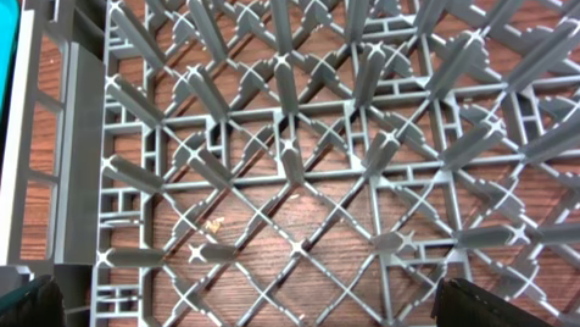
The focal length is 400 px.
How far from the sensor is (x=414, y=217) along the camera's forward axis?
0.924 ft

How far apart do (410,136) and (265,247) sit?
0.129 m

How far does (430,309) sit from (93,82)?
0.291 metres

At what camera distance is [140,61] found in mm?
328

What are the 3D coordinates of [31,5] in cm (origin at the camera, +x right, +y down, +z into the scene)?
(-17.3, -10.6, 24.4)

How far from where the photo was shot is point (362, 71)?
24.5cm

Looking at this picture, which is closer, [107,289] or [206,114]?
[107,289]

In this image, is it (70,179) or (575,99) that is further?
(575,99)

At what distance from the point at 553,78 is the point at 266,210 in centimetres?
22.2

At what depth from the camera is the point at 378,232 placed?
0.277m

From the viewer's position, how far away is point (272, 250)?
286 millimetres

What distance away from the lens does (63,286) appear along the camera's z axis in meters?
0.245

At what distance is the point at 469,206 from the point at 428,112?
0.072 m

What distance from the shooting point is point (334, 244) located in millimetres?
284

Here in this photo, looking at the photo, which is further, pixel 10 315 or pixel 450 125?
pixel 450 125

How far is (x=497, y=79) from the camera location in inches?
11.60

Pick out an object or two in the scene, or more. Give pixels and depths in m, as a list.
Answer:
- dish rack (71, 81): 0.269 m

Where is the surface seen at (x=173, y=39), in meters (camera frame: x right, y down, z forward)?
(-0.094, -0.100, 0.310)
